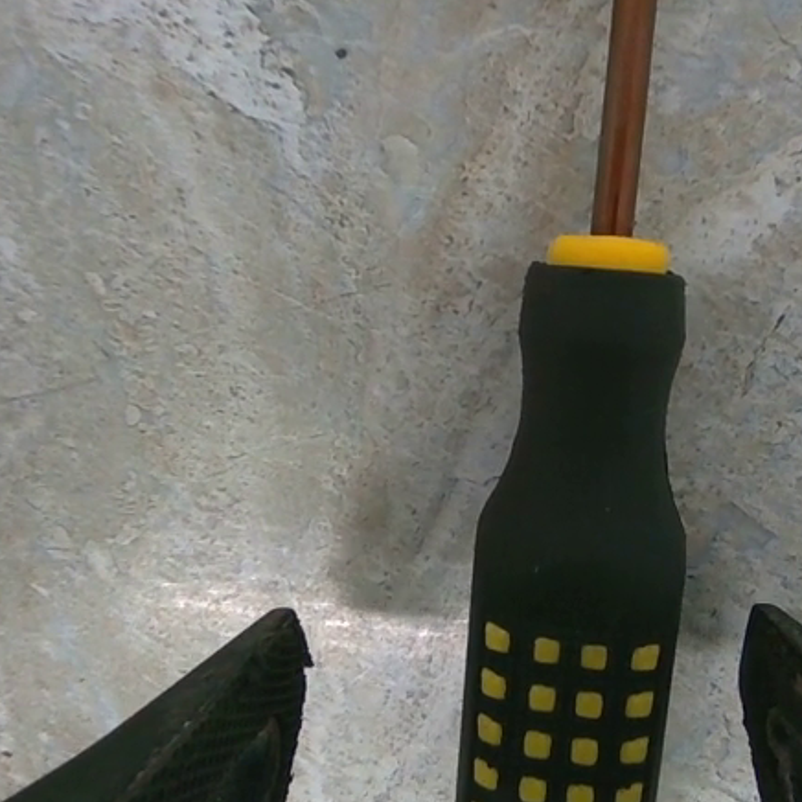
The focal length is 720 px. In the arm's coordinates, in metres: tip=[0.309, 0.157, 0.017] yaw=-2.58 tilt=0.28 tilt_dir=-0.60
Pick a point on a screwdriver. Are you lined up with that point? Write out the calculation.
Screwdriver: pixel (582, 530)
Where the gripper would land: (524, 646)
Offset right in the image ≈ 0.008 m
Offset up in the image ≈ 0.021 m
Image right, in the arm's axes = (cos(yaw), sin(yaw)) = (cos(-2.58), sin(-2.58)) = (-0.846, -0.533)
Image up, in the arm's axes = (-sin(yaw), cos(yaw)) = (0.533, -0.846)
Move = offset right × image right + offset up × image up = 0.008 × (-0.846, -0.533) + 0.021 × (0.533, -0.846) = (0.004, -0.022) m
New position = tip + move = (0.309, 0.157) + (0.004, -0.022) = (0.313, 0.135) m
Length of the move = √(0.004² + (-0.022)²) = 0.022 m
Lined up (within 0.02 m)? 0.022 ≥ 0.02, so no
